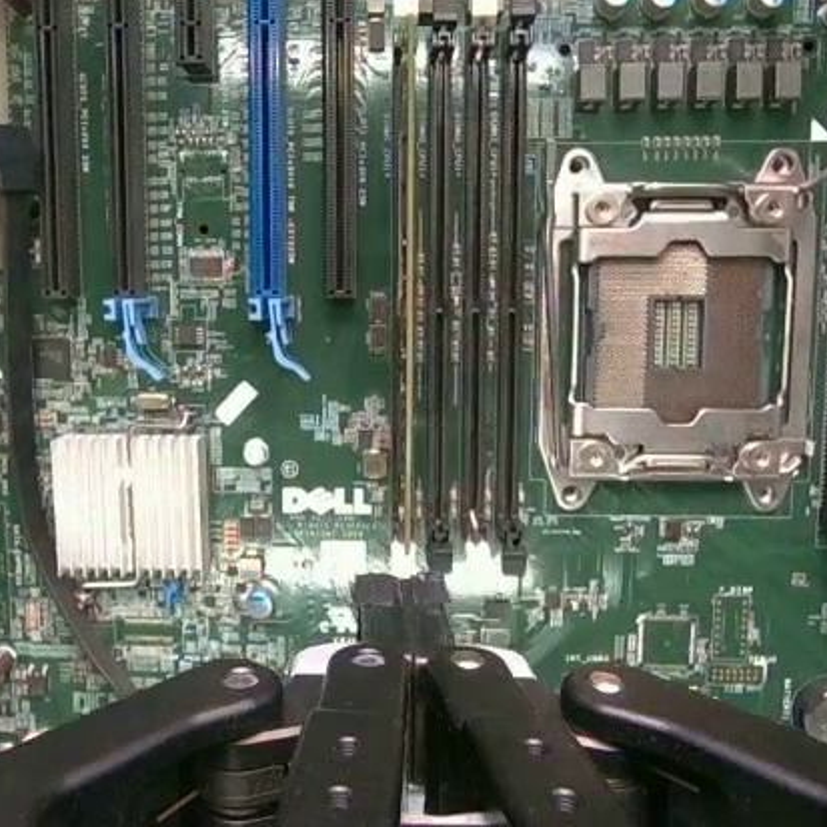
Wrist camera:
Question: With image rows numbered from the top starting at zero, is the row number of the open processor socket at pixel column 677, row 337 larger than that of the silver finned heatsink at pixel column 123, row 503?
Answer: no

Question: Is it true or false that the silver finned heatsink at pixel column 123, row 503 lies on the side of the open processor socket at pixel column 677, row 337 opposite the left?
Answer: false

